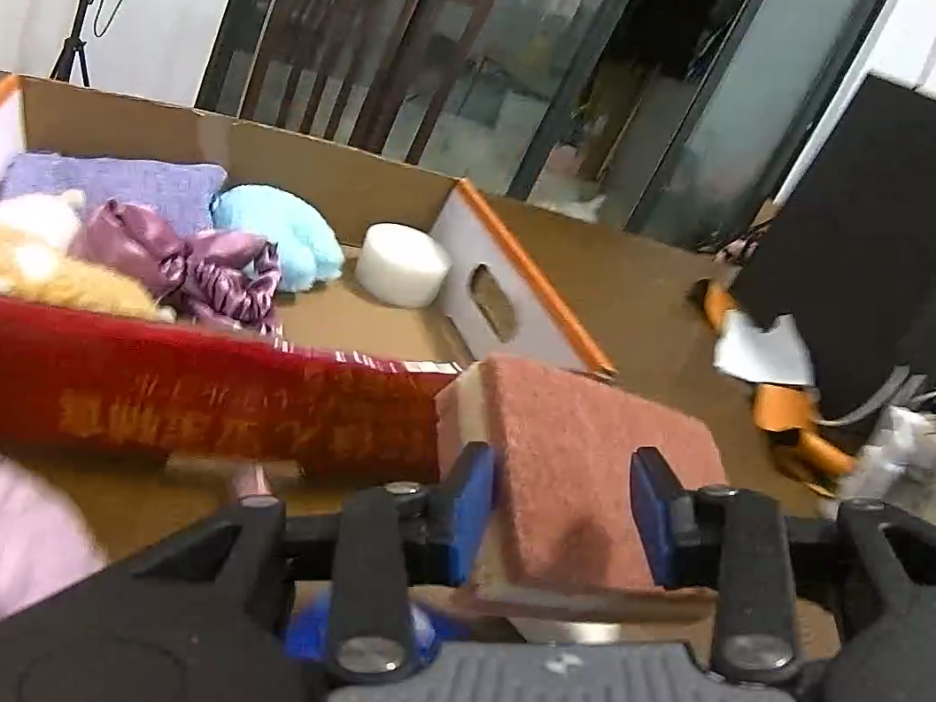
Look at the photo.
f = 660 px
Which direction, right or left, is a sideways-moving arm going if it passes over the brown-topped sponge at (584, 471) before the white round sponge at (404, 266)?
(1) right
(2) left
(2)
If this picture were rotated 90 degrees clockwise, which of the white round sponge at (404, 266) or the brown-topped sponge at (584, 471) would be further left?
(1) the white round sponge
(2) the brown-topped sponge
(2)
With view-space z negative in front of the camera, would the white round sponge at (404, 266) or the brown-topped sponge at (584, 471) have a z of smaller magnitude? Choose the white round sponge at (404, 266) or the brown-topped sponge at (584, 471).
(1) the white round sponge
(2) the brown-topped sponge
(2)
To hold on to the part of the red cardboard box at (154, 391) with a single half-width crop, which side should I cut away, left or right?
(1) left
(2) right
(2)
The red cardboard box at (154, 391) gets reached by a sideways scan starting at the image centre if the scan goes which way, right or left?
(1) right
(2) left
(2)
Looking from the camera, on which side of the brown-topped sponge at (584, 471) would you find the white round sponge at (404, 266), left or right?
(1) right
(2) left
(2)
